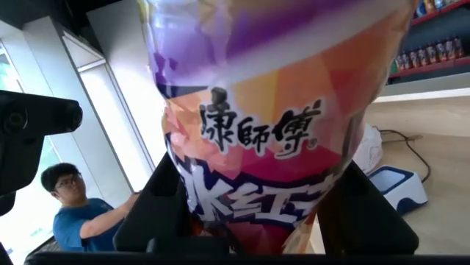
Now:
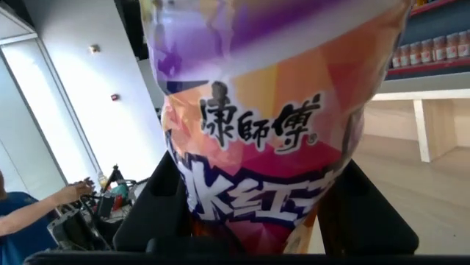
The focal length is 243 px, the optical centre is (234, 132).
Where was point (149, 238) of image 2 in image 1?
on the gripper
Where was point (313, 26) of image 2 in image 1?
moved
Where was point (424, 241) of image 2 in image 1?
out of view
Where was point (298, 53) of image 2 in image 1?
moved
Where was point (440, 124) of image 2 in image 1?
out of view
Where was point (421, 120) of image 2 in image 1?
out of view
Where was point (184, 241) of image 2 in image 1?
on the gripper
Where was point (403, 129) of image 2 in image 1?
out of view
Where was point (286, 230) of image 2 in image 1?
on the gripper
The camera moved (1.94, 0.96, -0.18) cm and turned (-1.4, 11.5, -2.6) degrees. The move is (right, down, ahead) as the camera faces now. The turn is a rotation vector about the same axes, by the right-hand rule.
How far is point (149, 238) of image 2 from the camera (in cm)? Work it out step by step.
In image 1: it moves with the camera, so can't triangulate
Estimated depth ≈ 6.9 cm
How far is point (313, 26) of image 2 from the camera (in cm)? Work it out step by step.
In image 1: it moved, so can't triangulate
Estimated depth ≈ 4.8 cm
